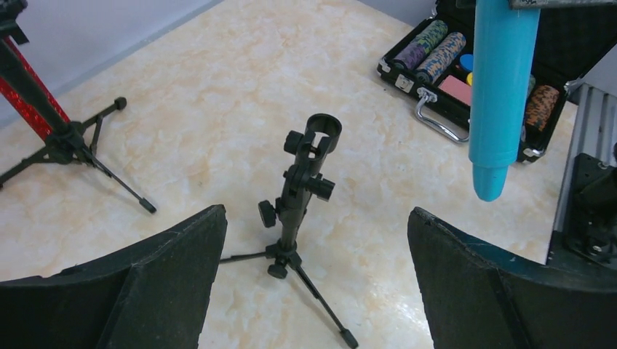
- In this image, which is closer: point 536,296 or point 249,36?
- Point 536,296.
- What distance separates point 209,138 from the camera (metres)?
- 0.454 m.
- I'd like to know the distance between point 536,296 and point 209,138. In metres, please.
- 0.445 m.
